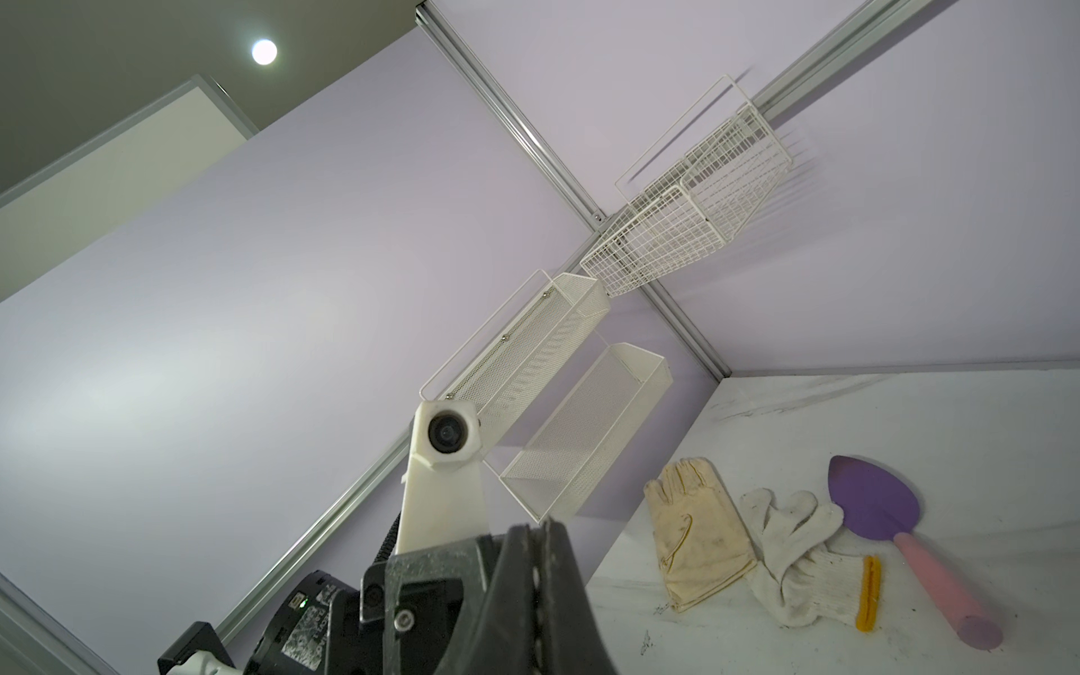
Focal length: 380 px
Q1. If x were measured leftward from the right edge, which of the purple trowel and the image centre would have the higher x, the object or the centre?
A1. The centre

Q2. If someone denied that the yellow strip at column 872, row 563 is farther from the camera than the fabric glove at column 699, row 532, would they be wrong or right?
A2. Right

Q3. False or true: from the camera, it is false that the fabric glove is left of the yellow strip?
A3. False

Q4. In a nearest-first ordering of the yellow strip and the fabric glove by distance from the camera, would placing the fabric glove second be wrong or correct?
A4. Correct

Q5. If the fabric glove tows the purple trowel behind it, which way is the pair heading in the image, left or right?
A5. Left

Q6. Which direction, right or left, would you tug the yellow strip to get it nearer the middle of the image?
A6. Left

